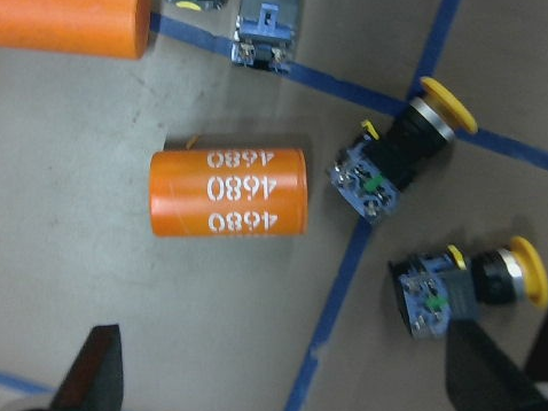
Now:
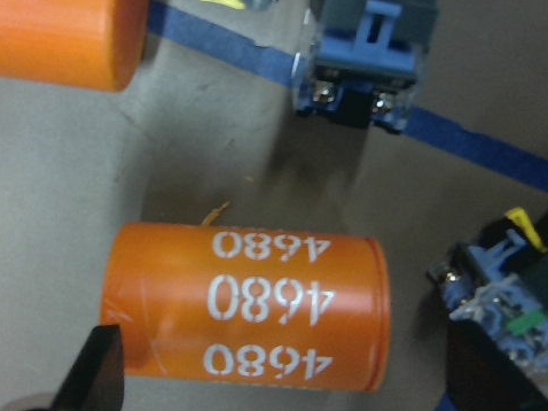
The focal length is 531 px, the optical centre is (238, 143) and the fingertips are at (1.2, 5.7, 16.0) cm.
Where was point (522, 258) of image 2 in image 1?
[370, 148]
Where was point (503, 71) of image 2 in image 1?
[353, 44]
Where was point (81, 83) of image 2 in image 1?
[118, 54]
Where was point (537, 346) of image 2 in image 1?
[383, 198]
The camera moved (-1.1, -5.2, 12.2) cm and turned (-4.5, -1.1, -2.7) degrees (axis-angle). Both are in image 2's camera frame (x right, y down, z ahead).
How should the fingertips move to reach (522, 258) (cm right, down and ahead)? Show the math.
Match in image 1: (370, 148)
Lens distortion: small
With the camera's turn undone = (370, 148) rotated by (4.5, 1.1, 2.7) degrees = (382, 113)
Disparity in y = 113 − 258 = -145 px
Pixels from centre = 113 − 143 = -30 px
Depth = (focal length × move down − pixels from centre × move ahead) ÷ disparity = (531 × (-5.2) − (-30) × 12.2) ÷ (-145) = (-2761.2 − (-366)) ÷ (-145) = -2395.2 ÷ (-145) = 16.5 cm
Right of the camera = (x − centre x) × depth ÷ focal length = (522 − 238) × 16.5 ÷ 531 = 8.8 cm
Down from the camera = (y − centre y) × depth ÷ focal length = (258 − 143) × 16.5 ÷ 531 = 3.6 cm
Offset = (right, down, depth) − fingertips = (8.8, 3.6, 16.5) − (1.2, 5.7, 16.0) = (7.6, -2.1, 0.5) cm
Between the fingers? no
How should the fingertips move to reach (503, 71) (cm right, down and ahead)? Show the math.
Match in image 1: (353, 44)
Lens distortion: small
With the camera's turn undone = (353, 44) rotated by (4.5, 1.1, 2.7) degrees = (371, 6)
Disparity in x = 371 − 503 = -132 px
Pixels from centre = 371 − 238 = 133 px
Depth = (focal length × move right − pixels from centre × move ahead) ÷ disparity = (531 × (-1.1) − 133 × 12.2) ÷ (-132) = (-584.1 − 1622.6) ÷ (-132) = -2206.7 ÷ (-132) = 16.7 cm
Right of the camera = (x − centre x) × depth ÷ focal length = (503 − 238) × 16.7 ÷ 531 = 8.3 cm
Down from the camera = (y − centre y) × depth ÷ focal length = (71 − 143) × 16.7 ÷ 531 = -2.3 cm
Offset = (right, down, depth) − fingertips = (8.3, -2.3, 16.7) − (1.2, 5.7, 16.0) = (7.1, -8.0, 0.7) cm
Between the fingers? no
